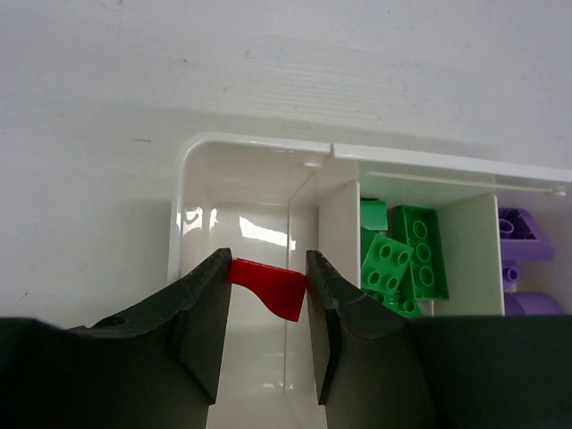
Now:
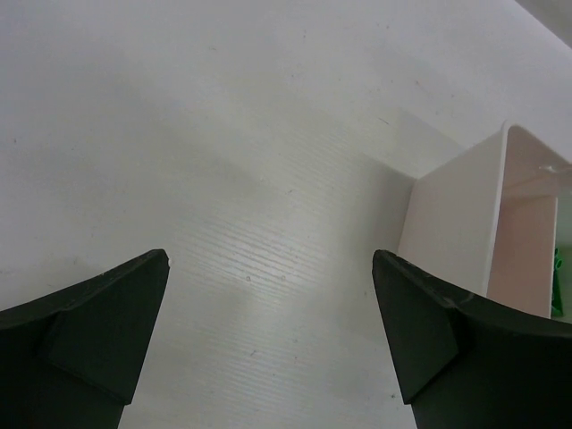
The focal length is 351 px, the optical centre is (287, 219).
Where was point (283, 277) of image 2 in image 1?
hidden
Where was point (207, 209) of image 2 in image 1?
out of view
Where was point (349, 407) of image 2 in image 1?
out of view
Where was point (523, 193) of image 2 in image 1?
[323, 186]
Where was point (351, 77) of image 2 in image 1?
[79, 103]
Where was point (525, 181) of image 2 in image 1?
[307, 178]
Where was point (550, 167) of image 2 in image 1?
[309, 162]
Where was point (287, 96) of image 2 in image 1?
out of view
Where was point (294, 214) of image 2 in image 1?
hidden
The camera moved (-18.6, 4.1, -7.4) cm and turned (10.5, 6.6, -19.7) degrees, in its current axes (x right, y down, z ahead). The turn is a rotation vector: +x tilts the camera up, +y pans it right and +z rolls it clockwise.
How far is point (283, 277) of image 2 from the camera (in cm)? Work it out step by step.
Same point in image 1: hidden, so can't triangulate
Estimated depth: about 23.2 cm
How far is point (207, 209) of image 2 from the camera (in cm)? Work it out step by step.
Same point in image 1: out of view, so can't triangulate
Estimated depth: about 22.1 cm
